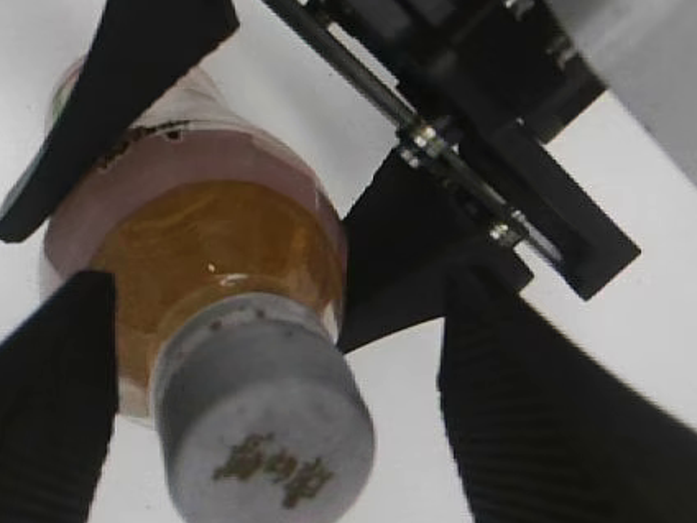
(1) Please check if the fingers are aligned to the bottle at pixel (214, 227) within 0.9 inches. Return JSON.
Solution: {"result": true}
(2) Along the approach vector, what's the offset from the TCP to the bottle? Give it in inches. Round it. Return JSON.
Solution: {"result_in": 1}
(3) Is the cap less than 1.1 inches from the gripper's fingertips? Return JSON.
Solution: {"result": true}
